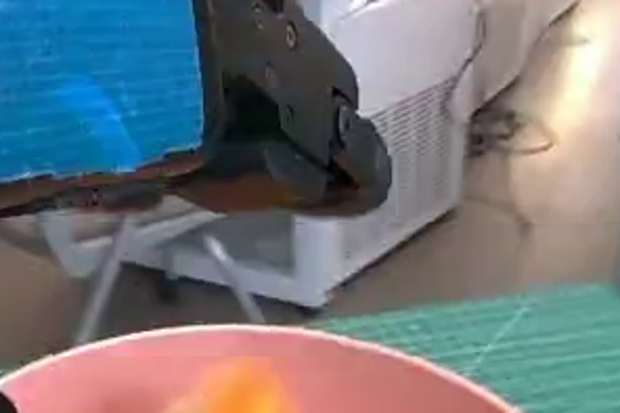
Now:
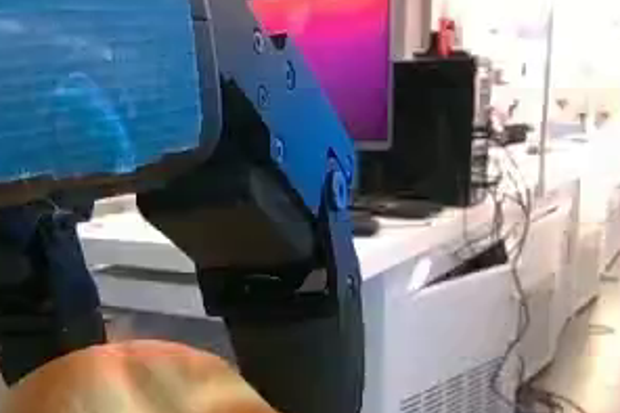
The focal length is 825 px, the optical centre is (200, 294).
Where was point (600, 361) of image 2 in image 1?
[570, 75]
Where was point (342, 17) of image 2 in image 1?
out of view
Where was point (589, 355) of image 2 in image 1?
[560, 68]
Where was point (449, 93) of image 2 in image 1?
out of view
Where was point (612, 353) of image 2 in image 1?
[584, 65]
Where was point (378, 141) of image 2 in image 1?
out of view
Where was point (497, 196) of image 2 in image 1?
out of view
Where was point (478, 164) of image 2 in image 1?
out of view
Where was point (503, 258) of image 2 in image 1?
out of view
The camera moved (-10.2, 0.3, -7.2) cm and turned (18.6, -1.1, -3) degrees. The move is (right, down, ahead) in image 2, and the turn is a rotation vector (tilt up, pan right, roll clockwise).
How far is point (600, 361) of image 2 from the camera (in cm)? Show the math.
In image 1: (570, 75)
Lens distortion: small
Corrected for the turn = (570, 75) rotated by (-18.6, 1.1, 3) degrees = (582, 367)
Disparity in x = 582 − 600 = -18 px
Pixels from centre = 582 − 200 = 382 px
Depth = (focal length × move right − pixels from centre × move ahead) / disparity = (825 × (-10.2) − 382 × (-7.2)) / (-18) = (-8415 − (-2750.4)) / (-18) = -5664.6 / (-18) = 314.7 cm
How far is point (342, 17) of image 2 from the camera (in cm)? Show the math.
In image 1: out of view, so can't triangulate
Estimated depth ≈ 174.9 cm
